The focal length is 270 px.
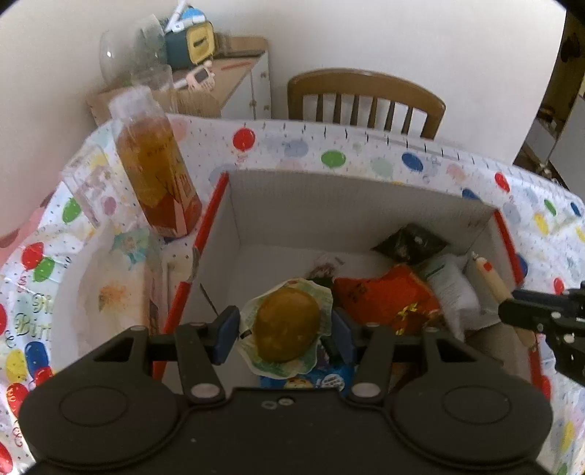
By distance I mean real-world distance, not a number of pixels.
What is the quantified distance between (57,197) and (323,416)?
0.49 metres

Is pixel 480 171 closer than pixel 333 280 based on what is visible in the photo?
No

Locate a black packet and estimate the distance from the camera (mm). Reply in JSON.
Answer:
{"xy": [410, 245], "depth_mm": 246}

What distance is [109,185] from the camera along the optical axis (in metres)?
0.25

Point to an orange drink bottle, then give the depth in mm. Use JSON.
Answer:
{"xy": [154, 172], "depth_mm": 243}

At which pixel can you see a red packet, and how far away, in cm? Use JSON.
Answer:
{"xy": [380, 296], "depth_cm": 22.1}

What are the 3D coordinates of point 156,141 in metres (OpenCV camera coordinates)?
(-0.127, -0.103, 0.228)

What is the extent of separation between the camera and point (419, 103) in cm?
61.8

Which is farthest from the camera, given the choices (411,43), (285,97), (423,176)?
(285,97)

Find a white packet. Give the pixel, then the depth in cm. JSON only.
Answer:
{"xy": [453, 289], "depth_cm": 21.5}

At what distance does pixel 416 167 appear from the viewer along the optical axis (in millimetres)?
409

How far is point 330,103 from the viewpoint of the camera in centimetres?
70.8

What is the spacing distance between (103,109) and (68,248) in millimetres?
390

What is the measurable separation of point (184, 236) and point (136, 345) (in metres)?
0.26

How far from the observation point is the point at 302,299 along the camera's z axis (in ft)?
0.49

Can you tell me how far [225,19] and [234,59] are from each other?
10.78 inches

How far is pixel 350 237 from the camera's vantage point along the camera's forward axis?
0.946ft

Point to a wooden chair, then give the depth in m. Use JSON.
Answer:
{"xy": [364, 83], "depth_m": 0.628}

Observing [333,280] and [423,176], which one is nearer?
[333,280]

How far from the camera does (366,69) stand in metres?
0.86

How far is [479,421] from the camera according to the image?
38 millimetres

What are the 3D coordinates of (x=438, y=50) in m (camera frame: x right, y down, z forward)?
(0.581, -0.762, 0.720)

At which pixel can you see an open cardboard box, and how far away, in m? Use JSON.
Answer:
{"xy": [329, 197], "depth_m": 0.251}
